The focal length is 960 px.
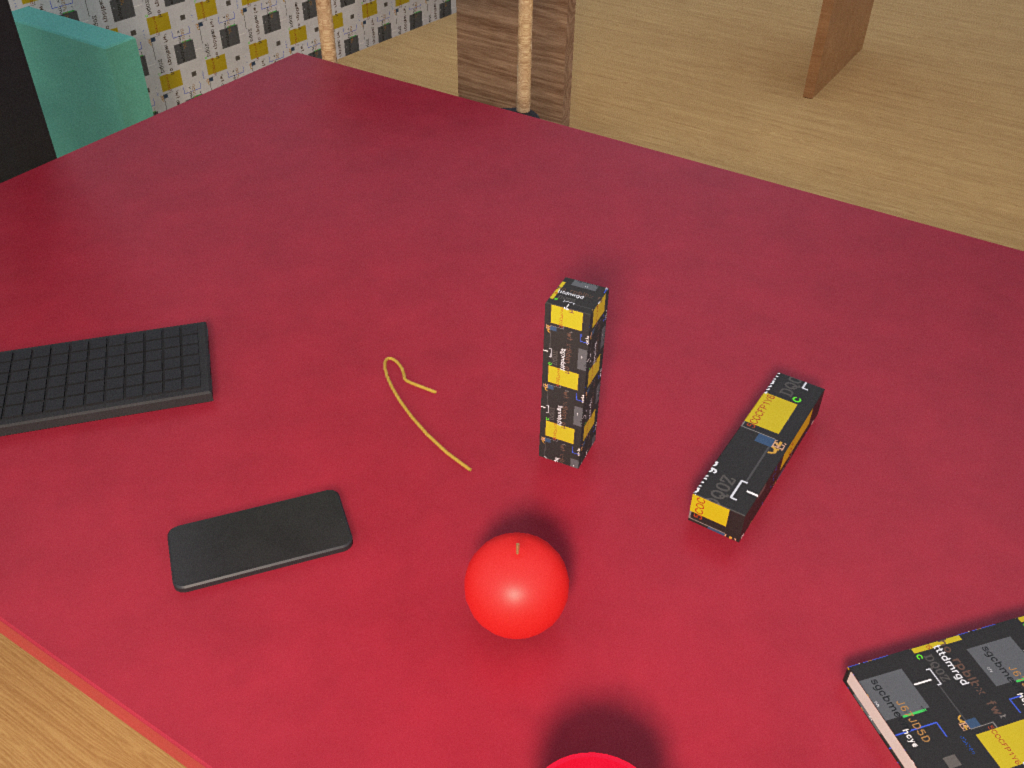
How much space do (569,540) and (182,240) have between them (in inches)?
27.28

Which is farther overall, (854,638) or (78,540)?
(78,540)

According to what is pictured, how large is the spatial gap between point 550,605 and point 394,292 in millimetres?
531

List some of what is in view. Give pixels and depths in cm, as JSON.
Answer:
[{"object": "box", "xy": [755, 457], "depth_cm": 88.3}]

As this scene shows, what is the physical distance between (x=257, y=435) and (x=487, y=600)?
342 mm

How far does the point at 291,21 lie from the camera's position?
10.410ft

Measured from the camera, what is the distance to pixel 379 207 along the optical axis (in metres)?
1.308

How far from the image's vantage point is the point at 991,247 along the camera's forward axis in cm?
124.7

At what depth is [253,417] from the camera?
970mm

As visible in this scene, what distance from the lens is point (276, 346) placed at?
41.83 inches

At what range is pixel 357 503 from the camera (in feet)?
2.886

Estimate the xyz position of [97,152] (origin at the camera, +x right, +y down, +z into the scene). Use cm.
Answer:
(-61.7, -34.5, 142.6)

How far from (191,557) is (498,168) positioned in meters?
0.789

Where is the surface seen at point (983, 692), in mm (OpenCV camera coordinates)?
(351, 230, 713)

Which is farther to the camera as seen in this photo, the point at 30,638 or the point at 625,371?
the point at 625,371

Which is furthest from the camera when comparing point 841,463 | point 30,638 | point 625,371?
point 625,371

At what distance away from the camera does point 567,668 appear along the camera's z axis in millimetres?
746

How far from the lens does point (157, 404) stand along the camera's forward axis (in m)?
0.970
